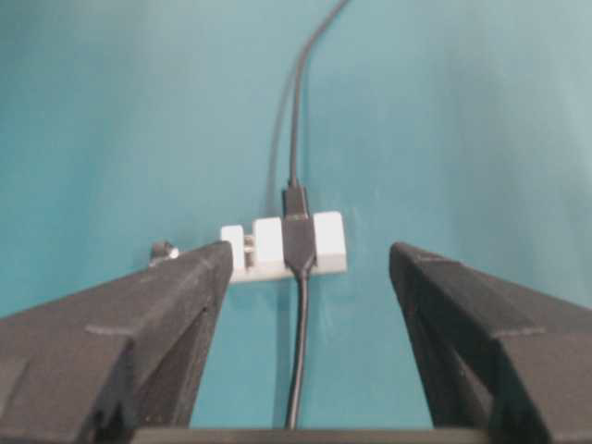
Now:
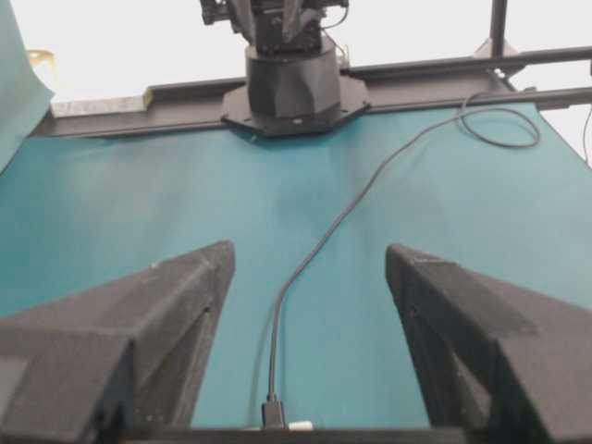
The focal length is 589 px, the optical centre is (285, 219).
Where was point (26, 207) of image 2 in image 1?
out of view
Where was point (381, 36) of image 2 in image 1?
out of view
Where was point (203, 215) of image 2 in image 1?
out of view
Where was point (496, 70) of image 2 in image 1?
out of view
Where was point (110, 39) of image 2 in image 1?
out of view
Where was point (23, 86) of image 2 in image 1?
out of view
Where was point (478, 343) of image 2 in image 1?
on the gripper
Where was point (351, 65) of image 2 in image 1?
out of view
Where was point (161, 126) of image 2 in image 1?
out of view
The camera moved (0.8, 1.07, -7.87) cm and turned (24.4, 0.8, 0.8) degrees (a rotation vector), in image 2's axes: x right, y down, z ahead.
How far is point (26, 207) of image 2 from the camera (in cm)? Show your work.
Same point in image 1: out of view, so can't triangulate
Depth by eye ≈ 65.1 cm
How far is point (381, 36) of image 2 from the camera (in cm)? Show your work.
Same point in image 1: out of view, so can't triangulate
Depth by eye ≈ 108.2 cm
